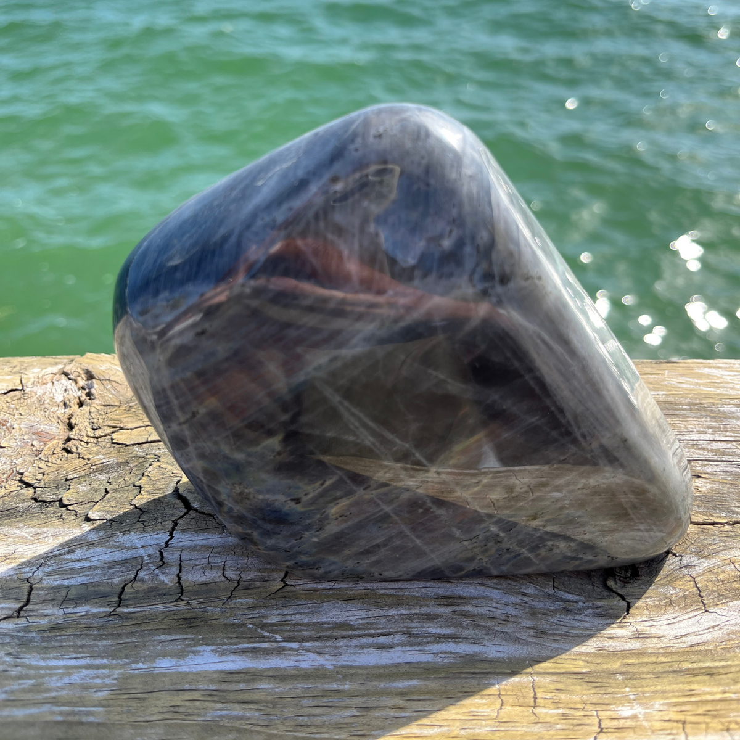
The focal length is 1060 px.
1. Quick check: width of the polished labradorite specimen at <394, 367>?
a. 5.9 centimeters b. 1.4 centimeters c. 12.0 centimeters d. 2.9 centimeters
c.
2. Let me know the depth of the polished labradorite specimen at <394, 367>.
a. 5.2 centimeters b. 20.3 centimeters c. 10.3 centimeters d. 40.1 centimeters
b.
